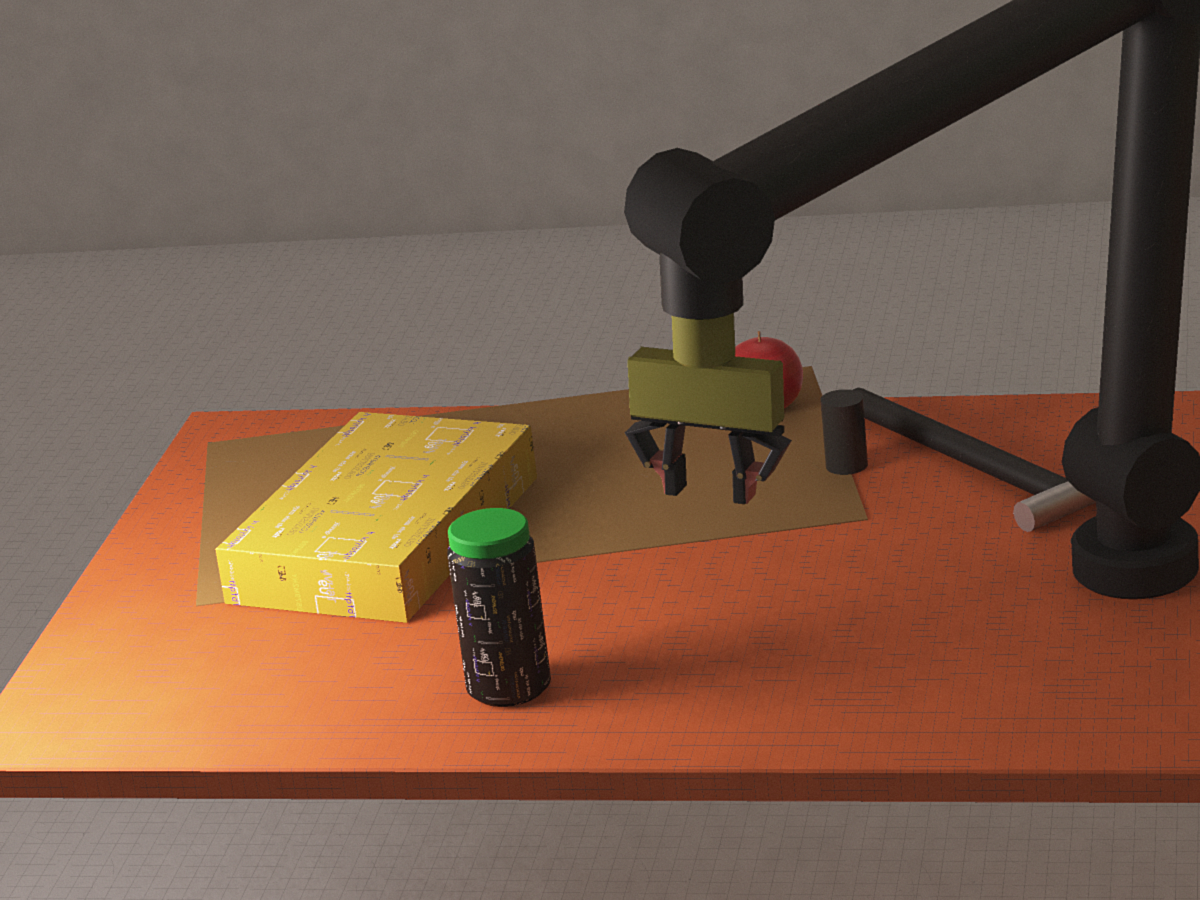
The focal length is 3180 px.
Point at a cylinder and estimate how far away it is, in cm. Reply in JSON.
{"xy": [844, 432], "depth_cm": 284.0}
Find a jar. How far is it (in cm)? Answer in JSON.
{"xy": [498, 607], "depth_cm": 249.6}
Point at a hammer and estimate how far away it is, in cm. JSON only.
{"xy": [985, 459], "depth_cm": 281.5}
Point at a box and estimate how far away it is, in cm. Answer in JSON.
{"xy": [374, 516], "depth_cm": 275.3}
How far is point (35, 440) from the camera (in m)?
4.754
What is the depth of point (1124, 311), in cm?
252.1
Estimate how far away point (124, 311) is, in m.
5.192
